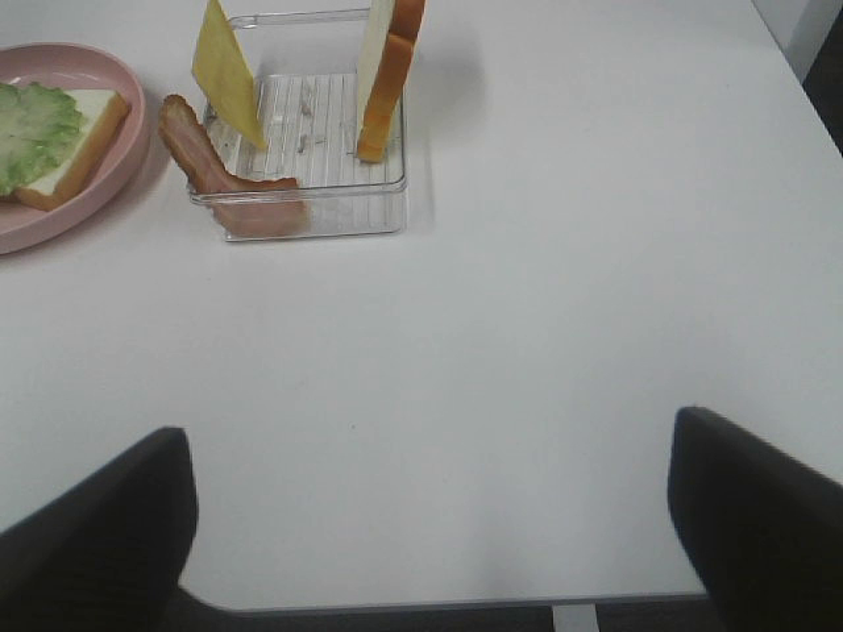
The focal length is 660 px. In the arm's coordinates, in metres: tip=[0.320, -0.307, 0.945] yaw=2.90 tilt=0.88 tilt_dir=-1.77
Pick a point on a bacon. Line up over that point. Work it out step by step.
Bacon: pixel (182, 134)
Spot straight below the gripper: (431, 587)
Gap right in the picture ~ -0.142 m
Gap up in the picture ~ 0.240 m
Picture right, in the arm's axes = (cos(yaw), sin(yaw)) = (cos(2.90), sin(2.90)) = (-0.971, 0.239)
Picture up, in the arm's axes = (-sin(yaw), cos(yaw)) = (-0.239, -0.971)
Move = gap right * picture right + gap up * picture up = -0.142 * (-0.971, 0.239) + 0.240 * (-0.239, -0.971) = (0.081, -0.267) m
New position = tip + move = (0.320, -0.307) + (0.081, -0.267) = (0.401, -0.574) m
Distance to move = sqrt(0.081**2 + (-0.267)**2) = 0.279 m
Lined up already (within 0.02 m)? 0.279 >= 0.02, so no
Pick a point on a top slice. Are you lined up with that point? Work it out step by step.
Top slice: pixel (393, 25)
Spot straight below the gripper: (431, 587)
Gap right in the picture ~ -0.018 m
Gap up in the picture ~ 0.298 m
Picture right, in the arm's axes = (cos(yaw), sin(yaw)) = (cos(2.90), sin(2.90)) = (-0.971, 0.239)
Picture up, in the arm's axes = (-sin(yaw), cos(yaw)) = (-0.239, -0.971)
Move = gap right * picture right + gap up * picture up = -0.018 * (-0.971, 0.239) + 0.298 * (-0.239, -0.971) = (-0.054, -0.294) m
New position = tip + move = (0.320, -0.307) + (-0.054, -0.294) = (0.266, -0.601) m
Distance to move = sqrt((-0.054)**2 + (-0.294)**2) = 0.299 m
Lined up (within 0.02 m)? 0.299 >= 0.02, so no
